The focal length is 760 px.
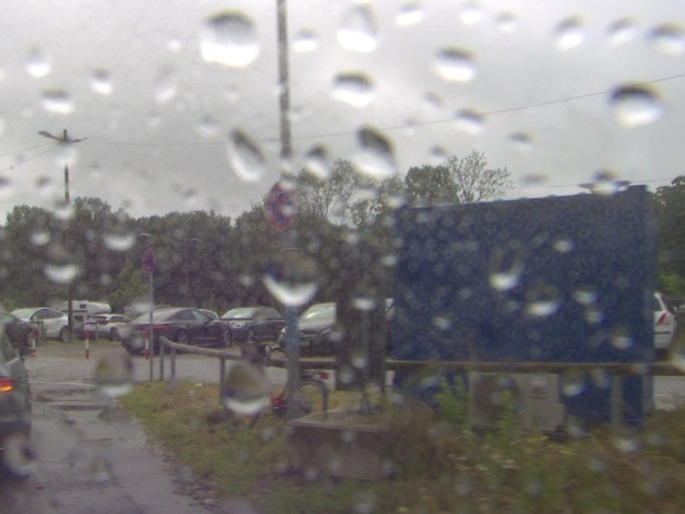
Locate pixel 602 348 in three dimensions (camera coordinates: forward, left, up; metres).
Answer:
(7.94, -2.45, -0.87)

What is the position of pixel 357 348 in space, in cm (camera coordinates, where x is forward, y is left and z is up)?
(675, -12, -77)

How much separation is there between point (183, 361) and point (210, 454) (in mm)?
13047

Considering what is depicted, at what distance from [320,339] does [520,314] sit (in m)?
12.8

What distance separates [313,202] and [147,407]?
5.39 metres

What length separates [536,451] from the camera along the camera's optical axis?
623 centimetres

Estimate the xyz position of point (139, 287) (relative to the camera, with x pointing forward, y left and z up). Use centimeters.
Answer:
(5414, 1480, -207)

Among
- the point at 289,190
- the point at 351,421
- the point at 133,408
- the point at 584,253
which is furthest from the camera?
the point at 133,408

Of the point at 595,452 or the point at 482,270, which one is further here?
the point at 482,270

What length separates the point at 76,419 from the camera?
9.80m

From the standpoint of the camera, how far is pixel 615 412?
7.83 metres

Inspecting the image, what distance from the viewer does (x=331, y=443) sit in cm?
596

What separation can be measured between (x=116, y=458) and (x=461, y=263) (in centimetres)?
415

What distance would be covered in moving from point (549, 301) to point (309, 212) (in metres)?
2.87

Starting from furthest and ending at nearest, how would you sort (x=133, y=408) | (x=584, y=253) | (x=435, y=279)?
(x=133, y=408), (x=435, y=279), (x=584, y=253)

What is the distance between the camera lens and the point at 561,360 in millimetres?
8045

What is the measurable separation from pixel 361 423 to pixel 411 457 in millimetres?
459

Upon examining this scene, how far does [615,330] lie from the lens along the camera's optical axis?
7.89 meters

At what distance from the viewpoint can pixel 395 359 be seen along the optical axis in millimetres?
8659

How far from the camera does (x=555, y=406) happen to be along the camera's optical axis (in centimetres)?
760

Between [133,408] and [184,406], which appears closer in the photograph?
[184,406]

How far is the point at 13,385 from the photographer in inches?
238

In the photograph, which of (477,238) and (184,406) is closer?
(477,238)
